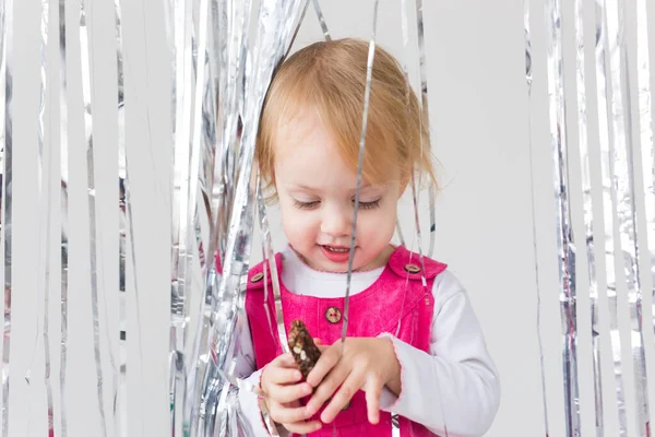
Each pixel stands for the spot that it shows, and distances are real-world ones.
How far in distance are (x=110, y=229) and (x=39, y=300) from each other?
0.81 ft

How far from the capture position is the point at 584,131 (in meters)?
0.78

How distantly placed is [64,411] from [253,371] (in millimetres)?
183

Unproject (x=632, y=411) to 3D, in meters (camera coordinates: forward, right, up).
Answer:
(1.31, 0.43, -0.27)

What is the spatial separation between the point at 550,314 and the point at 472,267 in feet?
0.43

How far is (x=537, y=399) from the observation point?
4.09 feet

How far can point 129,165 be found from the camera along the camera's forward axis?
1188mm

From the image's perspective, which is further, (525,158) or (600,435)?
(525,158)

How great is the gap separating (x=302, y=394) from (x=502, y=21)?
732mm

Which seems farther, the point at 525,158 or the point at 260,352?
the point at 525,158

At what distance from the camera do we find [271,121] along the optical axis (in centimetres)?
87

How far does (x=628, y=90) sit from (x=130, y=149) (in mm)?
670

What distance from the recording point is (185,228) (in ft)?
2.53

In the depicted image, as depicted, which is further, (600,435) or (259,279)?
(259,279)

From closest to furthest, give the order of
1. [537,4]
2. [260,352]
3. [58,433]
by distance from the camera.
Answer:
[260,352] → [58,433] → [537,4]

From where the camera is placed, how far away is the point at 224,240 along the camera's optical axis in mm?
778

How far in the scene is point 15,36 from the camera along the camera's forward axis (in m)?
1.19

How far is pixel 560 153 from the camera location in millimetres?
776

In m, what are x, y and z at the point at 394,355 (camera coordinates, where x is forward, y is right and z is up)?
(0.80, 0.06, -0.12)

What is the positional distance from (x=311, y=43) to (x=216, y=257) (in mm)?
331

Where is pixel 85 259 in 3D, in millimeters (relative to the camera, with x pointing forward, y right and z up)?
(1166, -300, -51)

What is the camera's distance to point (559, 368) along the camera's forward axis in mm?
1293

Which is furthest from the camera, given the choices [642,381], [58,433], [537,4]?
[537,4]
